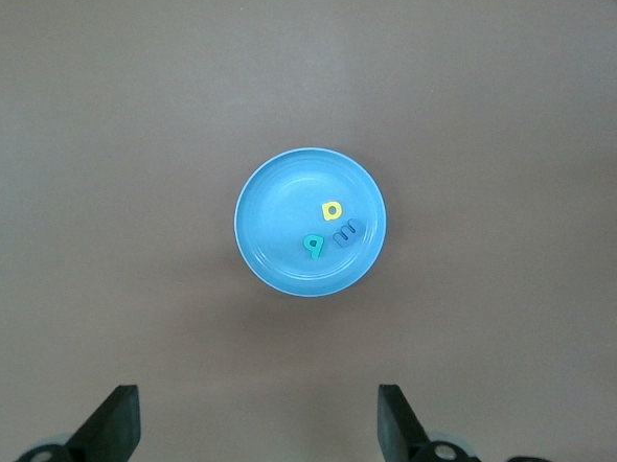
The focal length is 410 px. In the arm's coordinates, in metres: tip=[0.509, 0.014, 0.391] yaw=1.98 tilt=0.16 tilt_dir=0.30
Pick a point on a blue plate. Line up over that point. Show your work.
Blue plate: at (311, 217)
Going straight down, the gripper lands at: (282, 215)
Gap right in the image ≈ 0.038 m
Gap up in the image ≈ -0.005 m
Image right, in the arm's axes = (cos(yaw), sin(yaw)) = (cos(1.98), sin(1.98)) = (-0.398, 0.917)
Image up, in the arm's axes = (-sin(yaw), cos(yaw)) = (-0.917, -0.398)
Move = gap right × image right + gap up × image up = 0.038 × (-0.398, 0.917) + (-0.005) × (-0.917, -0.398) = (-0.011, 0.037) m
New position = tip + move = (0.509, 0.014) + (-0.011, 0.037) = (0.498, 0.051) m
Length of the move = √((-0.011)² + 0.037²) = 0.039 m
Lined up already (within 0.02 m)? 0.039 ≥ 0.02, so no
